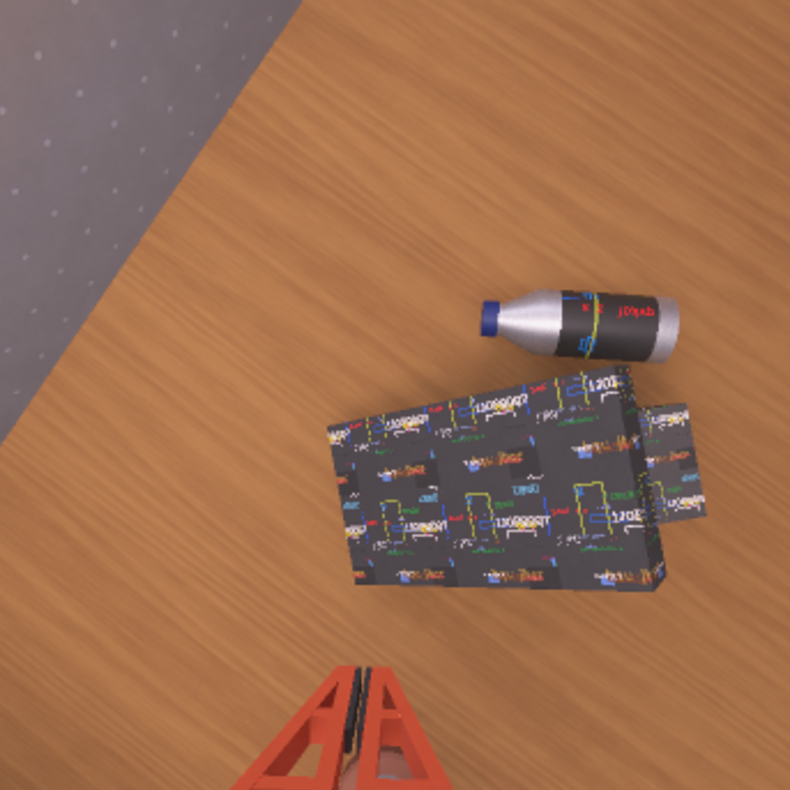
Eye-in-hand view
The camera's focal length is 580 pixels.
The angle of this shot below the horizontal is 84°.
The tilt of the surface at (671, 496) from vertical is 90°.
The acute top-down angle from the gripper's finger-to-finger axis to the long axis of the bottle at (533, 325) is 3°.
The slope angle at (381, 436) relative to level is 33°.
